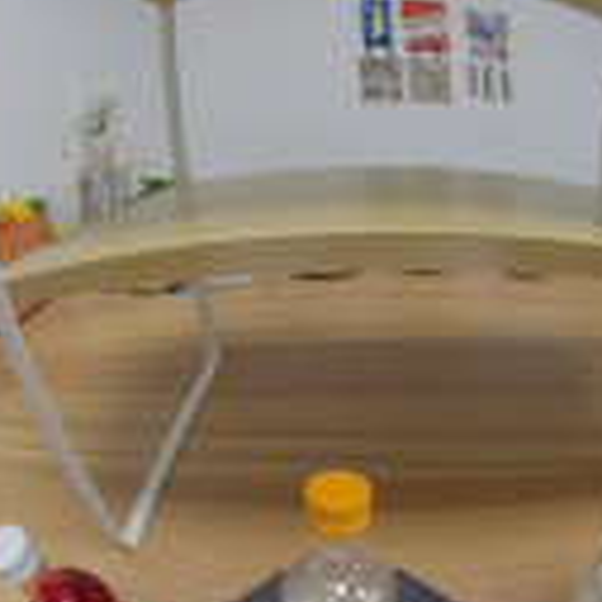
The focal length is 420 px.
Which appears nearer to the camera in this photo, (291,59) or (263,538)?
(263,538)

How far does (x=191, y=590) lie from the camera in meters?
0.161

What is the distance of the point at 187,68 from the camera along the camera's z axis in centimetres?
170.6

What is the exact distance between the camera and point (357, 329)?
0.401 metres

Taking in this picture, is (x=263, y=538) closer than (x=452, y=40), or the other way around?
(x=263, y=538)

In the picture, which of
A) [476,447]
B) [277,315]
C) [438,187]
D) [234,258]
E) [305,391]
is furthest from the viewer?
[277,315]

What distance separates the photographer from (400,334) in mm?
383

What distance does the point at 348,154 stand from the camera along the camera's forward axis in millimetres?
1804

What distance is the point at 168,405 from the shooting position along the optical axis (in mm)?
310

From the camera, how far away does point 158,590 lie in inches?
6.31

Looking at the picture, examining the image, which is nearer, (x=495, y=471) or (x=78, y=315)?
(x=495, y=471)

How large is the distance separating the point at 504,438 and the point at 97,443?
29.2 centimetres

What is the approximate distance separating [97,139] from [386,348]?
4.167 feet

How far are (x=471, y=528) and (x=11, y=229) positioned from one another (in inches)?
25.81

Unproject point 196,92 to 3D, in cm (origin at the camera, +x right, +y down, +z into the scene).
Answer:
(-49.9, -101.7, 175.3)

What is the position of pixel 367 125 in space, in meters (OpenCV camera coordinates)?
(0.281, -0.806, 1.742)

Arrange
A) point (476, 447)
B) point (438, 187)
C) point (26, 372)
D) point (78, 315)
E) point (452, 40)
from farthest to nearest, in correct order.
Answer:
point (452, 40) > point (78, 315) > point (476, 447) > point (438, 187) > point (26, 372)

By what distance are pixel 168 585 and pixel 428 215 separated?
202 millimetres

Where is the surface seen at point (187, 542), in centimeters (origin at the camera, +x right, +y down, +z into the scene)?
(-6.4, 12.6, 18.9)

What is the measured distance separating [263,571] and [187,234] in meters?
0.159

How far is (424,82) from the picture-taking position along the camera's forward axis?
5.334ft

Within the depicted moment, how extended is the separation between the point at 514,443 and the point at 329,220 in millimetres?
208

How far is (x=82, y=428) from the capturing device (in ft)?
0.948
